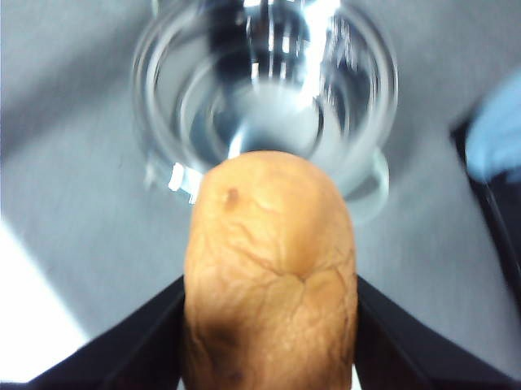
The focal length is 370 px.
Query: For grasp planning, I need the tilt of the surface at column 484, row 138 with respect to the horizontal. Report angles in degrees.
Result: 63
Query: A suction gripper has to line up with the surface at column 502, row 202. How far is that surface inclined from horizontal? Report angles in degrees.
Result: 16
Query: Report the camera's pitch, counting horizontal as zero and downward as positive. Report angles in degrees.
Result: 78
